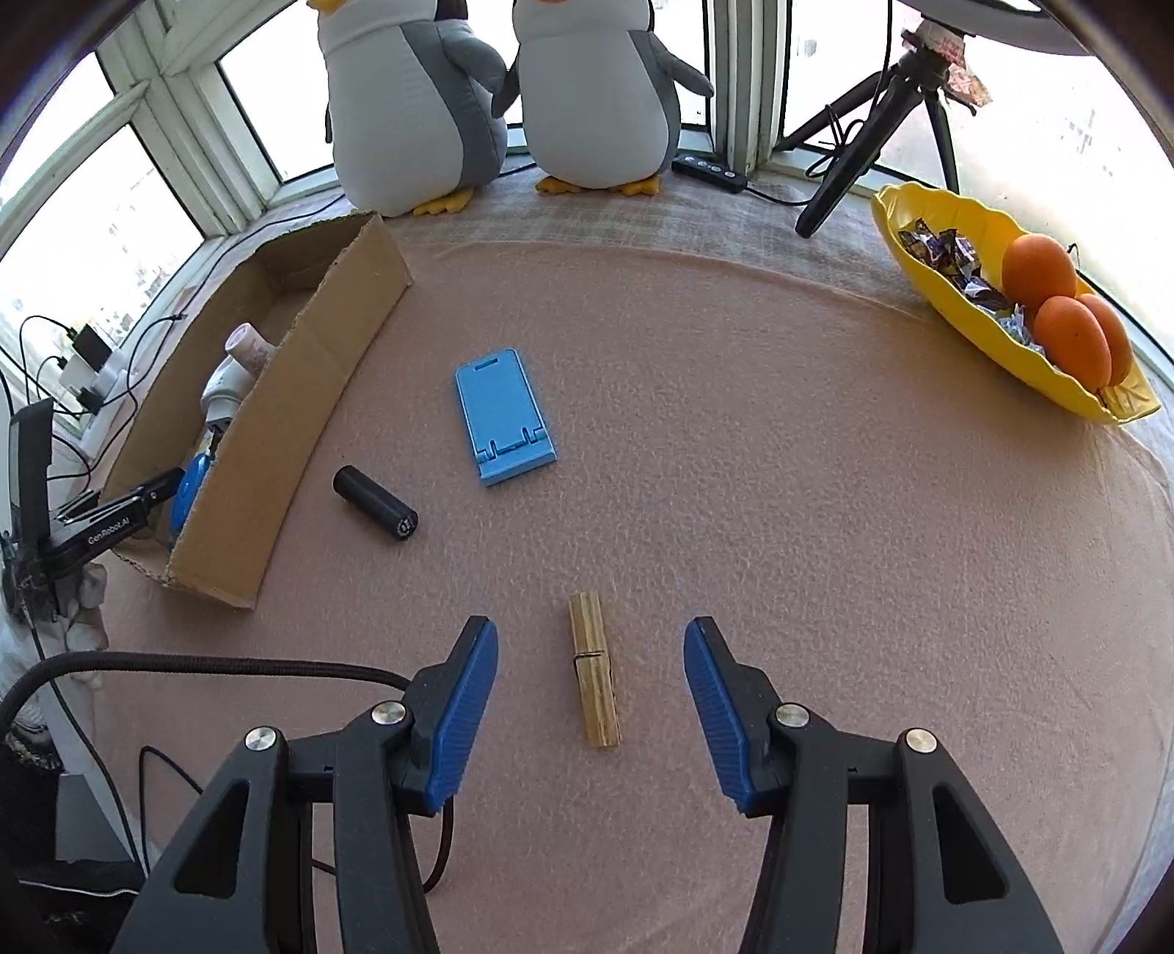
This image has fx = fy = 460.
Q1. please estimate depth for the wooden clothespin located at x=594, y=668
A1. 16.0 centimeters

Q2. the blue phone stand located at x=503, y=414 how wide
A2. 3.7 centimeters

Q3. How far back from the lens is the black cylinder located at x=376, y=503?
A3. 19.6 centimeters

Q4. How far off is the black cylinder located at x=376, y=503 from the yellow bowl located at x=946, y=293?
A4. 32.4 centimeters

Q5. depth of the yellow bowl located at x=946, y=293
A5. 17.4 centimeters

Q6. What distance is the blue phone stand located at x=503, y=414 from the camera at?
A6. 21.8 centimeters

